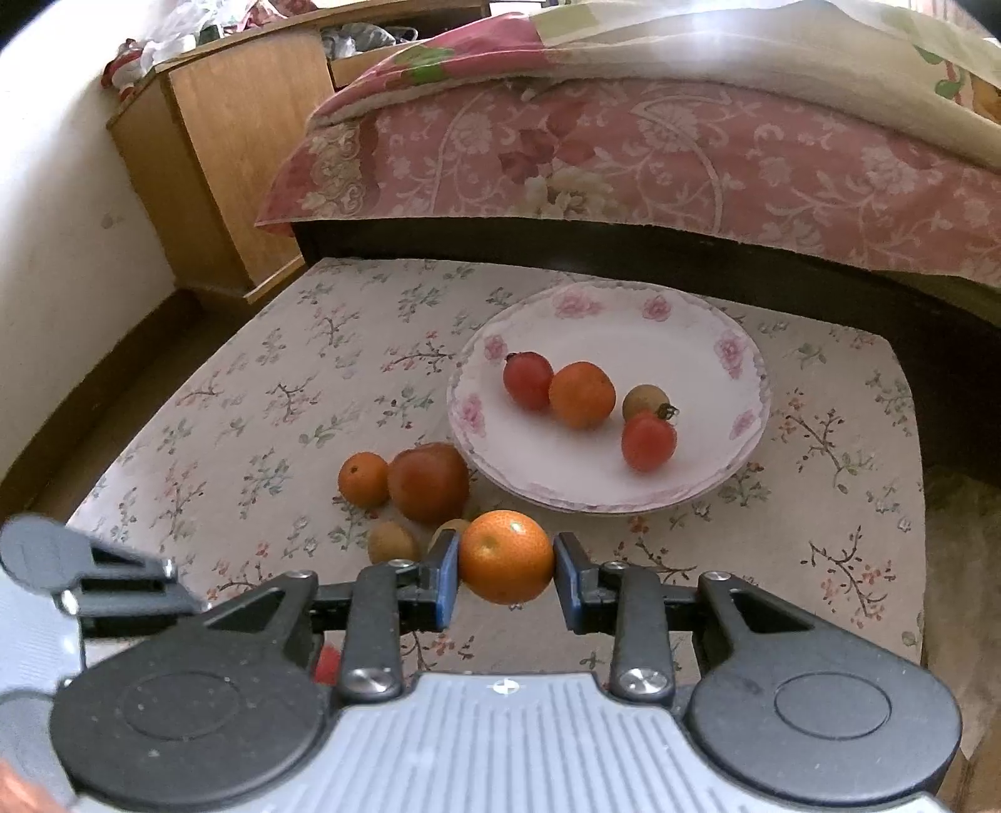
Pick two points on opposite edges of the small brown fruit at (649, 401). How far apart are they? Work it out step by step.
Real size ~ 2.6 cm
Edges: (622, 403), (669, 400)
Size in the image = sqrt((669 - 622)**2 + (403 - 400)**2) = 47 px
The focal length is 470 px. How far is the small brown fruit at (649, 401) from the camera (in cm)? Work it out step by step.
Depth = focal length * real size / size in the image = 470 * 2.6 / 47 = 26.0 cm
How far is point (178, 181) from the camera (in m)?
0.655
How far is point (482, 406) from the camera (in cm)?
27.4
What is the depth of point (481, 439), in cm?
25.1
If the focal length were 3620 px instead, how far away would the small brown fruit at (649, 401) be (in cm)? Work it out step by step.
Depth = focal length * real size / size in the image = 3620 * 2.6 / 47 = 200.3 cm
